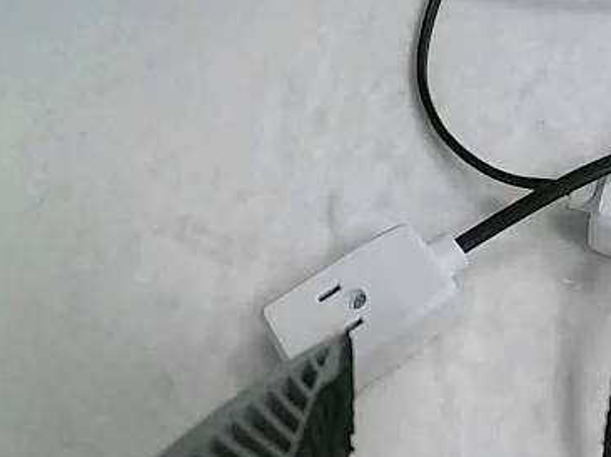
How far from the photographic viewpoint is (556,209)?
7.87 inches

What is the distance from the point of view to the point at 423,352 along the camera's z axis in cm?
19.0

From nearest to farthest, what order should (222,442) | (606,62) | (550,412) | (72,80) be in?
(222,442) → (550,412) → (606,62) → (72,80)

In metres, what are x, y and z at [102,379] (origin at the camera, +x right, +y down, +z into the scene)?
(-0.052, 0.039, 0.203)

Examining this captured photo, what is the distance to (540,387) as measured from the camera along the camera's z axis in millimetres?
182

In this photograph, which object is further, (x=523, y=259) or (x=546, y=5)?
(x=546, y=5)

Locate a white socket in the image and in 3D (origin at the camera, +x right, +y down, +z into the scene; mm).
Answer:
[366, 296], at (15, 16, 181)

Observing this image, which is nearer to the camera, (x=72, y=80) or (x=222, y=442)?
(x=222, y=442)

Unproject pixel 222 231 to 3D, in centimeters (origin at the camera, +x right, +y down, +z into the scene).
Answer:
(-2.3, 0.1, 21.6)

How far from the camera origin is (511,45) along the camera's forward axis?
8.88 inches

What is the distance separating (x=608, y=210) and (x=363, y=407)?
77 mm

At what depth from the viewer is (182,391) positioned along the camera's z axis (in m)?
0.198

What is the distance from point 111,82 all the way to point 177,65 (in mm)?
21

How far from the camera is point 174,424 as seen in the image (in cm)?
19.5

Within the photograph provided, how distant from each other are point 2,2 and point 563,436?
0.736 ft

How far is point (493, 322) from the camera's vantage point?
190 millimetres

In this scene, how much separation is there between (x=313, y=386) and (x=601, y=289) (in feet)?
0.348

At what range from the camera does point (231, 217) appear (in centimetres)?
21.8
